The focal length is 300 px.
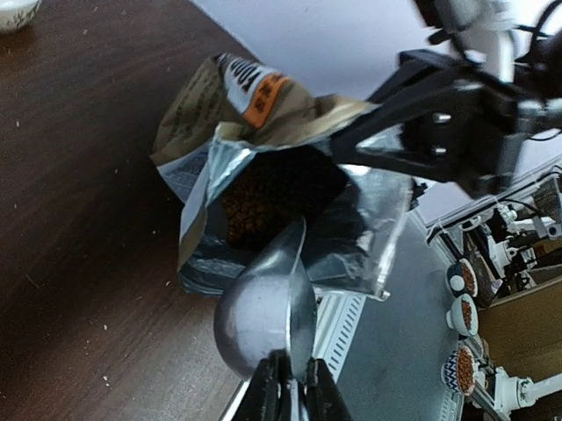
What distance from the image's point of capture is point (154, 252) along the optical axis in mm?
309

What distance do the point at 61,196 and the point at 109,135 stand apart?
0.108m

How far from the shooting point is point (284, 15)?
583 millimetres

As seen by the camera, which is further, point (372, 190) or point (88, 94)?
point (88, 94)

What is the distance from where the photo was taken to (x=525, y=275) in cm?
276.2

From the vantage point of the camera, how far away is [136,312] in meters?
0.269

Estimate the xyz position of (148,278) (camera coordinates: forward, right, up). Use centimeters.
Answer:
(29.3, -15.2, -6.4)

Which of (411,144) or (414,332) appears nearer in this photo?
(411,144)

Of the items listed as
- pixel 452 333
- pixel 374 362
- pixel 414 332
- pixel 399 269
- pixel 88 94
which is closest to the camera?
pixel 88 94

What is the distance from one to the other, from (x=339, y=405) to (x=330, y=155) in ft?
0.409

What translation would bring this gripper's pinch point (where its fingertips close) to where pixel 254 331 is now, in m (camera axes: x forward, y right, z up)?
(0.006, -0.013, 0.013)

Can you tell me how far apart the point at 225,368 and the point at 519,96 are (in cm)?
35.4

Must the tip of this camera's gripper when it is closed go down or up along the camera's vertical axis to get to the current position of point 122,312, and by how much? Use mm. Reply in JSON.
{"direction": "down", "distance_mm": 42}

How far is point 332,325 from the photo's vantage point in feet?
1.378

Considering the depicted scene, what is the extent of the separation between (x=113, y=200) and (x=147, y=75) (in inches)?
9.28

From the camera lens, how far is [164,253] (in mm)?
316

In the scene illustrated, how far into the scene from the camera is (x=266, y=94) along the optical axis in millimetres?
174

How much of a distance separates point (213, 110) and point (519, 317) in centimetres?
301.2

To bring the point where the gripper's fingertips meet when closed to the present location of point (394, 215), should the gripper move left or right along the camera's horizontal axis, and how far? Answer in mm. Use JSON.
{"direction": "right", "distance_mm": 69}

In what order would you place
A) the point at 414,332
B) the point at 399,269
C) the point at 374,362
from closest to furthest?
the point at 374,362
the point at 414,332
the point at 399,269

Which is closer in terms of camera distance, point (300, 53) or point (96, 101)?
point (96, 101)

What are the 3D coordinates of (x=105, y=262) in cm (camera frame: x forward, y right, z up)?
(26.9, -19.3, -4.6)

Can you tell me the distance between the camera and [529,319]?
1.954 metres

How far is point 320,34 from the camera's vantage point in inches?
22.95

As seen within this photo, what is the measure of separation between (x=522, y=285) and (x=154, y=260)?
392.0 centimetres

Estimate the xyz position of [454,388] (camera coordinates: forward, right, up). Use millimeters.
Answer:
(491, 353, -361)

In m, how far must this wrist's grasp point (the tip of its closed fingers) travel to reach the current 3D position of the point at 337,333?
0.354
